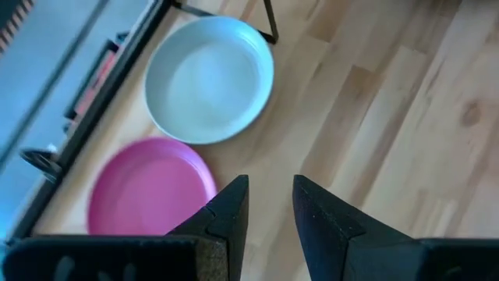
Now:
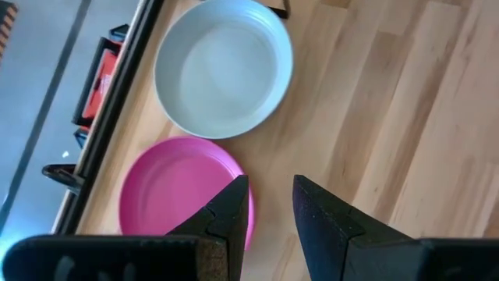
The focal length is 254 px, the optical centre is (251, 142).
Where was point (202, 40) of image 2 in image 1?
[195, 53]
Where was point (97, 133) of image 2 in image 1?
[81, 125]
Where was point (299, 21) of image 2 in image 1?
[284, 47]
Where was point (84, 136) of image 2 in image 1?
[71, 130]
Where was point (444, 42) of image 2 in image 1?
[410, 83]
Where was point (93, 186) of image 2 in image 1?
[68, 176]
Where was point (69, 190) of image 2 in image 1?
[44, 177]
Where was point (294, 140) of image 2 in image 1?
[266, 155]
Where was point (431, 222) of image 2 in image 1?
hidden
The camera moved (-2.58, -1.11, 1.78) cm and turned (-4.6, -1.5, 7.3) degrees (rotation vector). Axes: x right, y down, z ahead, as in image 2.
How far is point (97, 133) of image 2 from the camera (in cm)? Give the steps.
Match in image 1: (81, 125)
Lens distortion: small
Corrected for the turn = (81, 125) rotated by (4.6, 1.5, -7.3) degrees = (88, 126)
Parallax in x = 88 - 97 = -9 px, too small to triangulate
Depth by eye ≈ 38.8 cm
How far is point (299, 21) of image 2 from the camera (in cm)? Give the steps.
Match in image 1: (284, 47)
Lens distortion: small
Corrected for the turn = (284, 47) rotated by (4.6, 1.5, -7.3) degrees = (278, 19)
Parallax in x = 278 - 299 = -21 px
Pixels from centre = 278 - 251 = 27 px
Depth = (focal length * move right - pixels from centre * move ahead) / parallax = (254 * (-2.58) - 27 * 1.78) / (-21) = (-655.32 - 48.06) / (-21) = -703.38 / (-21) = 33.5 cm
